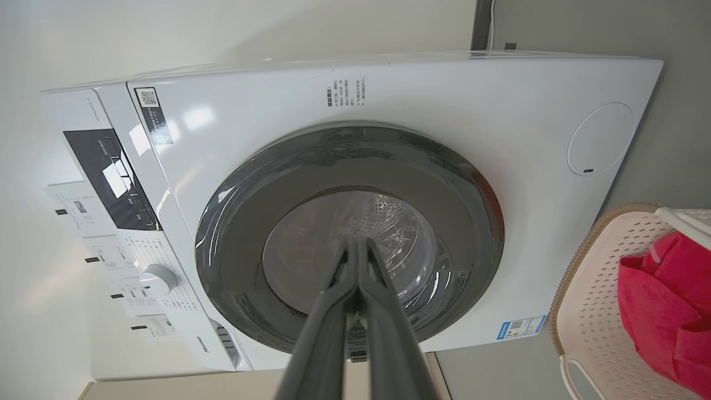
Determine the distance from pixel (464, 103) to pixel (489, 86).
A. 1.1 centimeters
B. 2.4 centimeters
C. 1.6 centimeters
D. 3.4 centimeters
D
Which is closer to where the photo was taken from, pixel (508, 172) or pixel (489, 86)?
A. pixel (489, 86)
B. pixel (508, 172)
A
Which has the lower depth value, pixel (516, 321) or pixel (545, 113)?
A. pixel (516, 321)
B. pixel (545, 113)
B
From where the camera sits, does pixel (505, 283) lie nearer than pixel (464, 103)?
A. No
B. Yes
A
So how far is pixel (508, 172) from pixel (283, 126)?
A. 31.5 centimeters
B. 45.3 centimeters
A
